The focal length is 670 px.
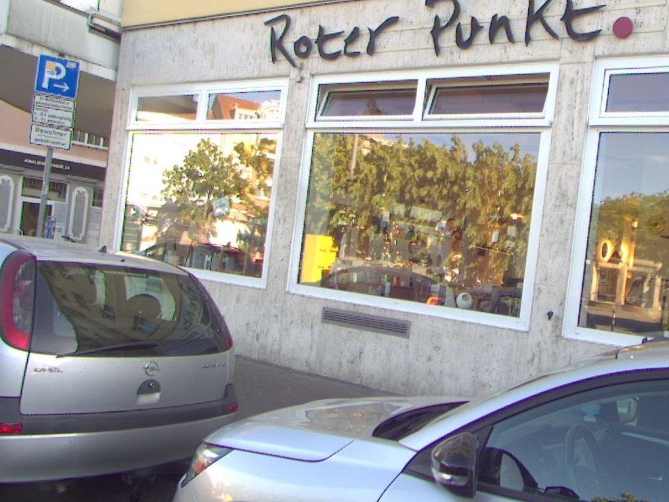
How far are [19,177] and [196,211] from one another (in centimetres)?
1884

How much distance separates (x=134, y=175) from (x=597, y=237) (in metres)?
7.33

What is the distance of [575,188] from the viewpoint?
20.2 feet

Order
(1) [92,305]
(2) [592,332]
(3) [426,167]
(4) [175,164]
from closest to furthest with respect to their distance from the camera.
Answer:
1. (1) [92,305]
2. (2) [592,332]
3. (4) [175,164]
4. (3) [426,167]

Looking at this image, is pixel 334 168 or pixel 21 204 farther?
pixel 21 204

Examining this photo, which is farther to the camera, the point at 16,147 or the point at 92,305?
the point at 16,147

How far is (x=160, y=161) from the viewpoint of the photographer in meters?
11.3

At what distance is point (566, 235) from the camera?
20.2 feet

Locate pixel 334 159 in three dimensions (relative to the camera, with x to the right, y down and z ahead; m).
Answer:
(0.04, -1.14, 8.87)

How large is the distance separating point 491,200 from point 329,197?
180 inches

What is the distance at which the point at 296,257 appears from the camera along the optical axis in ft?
27.7

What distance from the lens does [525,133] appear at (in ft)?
21.6

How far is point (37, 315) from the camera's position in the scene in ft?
11.5

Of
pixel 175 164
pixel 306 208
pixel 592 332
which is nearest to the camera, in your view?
pixel 592 332

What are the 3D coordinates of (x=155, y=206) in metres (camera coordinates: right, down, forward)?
(-2.78, -0.66, 11.32)

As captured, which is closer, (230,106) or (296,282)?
(296,282)

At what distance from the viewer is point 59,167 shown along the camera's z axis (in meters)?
27.2

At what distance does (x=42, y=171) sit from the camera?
2702 cm

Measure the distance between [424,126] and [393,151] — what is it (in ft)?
26.7

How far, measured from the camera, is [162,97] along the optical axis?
10.4 metres

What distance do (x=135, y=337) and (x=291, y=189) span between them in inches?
190

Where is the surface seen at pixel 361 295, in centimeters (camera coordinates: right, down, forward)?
(34, 51, 805)

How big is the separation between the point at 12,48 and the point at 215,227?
11.4 ft
